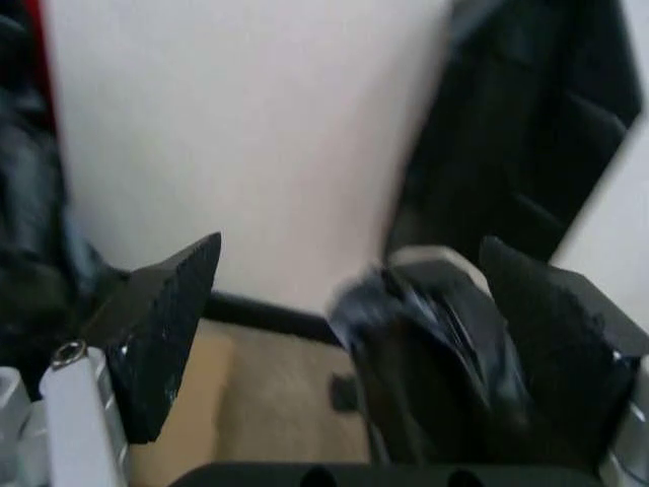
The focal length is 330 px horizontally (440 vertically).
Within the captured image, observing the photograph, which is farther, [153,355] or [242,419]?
[242,419]

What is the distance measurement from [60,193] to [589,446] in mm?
483

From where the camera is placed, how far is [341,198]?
49.5 cm

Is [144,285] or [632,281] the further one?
[632,281]

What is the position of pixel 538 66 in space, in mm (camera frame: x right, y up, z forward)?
(253, 160, 385)

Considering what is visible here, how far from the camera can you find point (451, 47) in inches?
14.42

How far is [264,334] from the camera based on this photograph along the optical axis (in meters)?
0.628

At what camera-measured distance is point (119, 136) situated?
1.460ft

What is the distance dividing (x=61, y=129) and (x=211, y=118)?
0.206 metres

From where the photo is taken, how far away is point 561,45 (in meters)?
0.378

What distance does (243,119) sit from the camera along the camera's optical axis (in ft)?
1.454

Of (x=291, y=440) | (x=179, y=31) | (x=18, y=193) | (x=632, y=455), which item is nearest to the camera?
(x=632, y=455)

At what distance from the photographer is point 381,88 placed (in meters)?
0.436

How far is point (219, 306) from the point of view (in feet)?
1.945

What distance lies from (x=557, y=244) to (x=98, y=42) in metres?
0.654

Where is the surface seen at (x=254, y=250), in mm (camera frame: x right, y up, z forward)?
(-112, -3, 522)

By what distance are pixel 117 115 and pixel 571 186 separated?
620mm

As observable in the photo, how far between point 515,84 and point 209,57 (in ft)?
1.239

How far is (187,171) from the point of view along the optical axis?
1.536 ft

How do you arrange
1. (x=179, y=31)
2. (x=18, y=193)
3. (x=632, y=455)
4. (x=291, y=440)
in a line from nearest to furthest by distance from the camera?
(x=632, y=455) < (x=18, y=193) < (x=179, y=31) < (x=291, y=440)

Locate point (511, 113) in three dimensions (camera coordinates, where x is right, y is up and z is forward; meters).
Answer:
(0.235, 0.126, 0.410)

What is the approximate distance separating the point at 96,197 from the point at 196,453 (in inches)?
12.25

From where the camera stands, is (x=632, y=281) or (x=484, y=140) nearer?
(x=484, y=140)
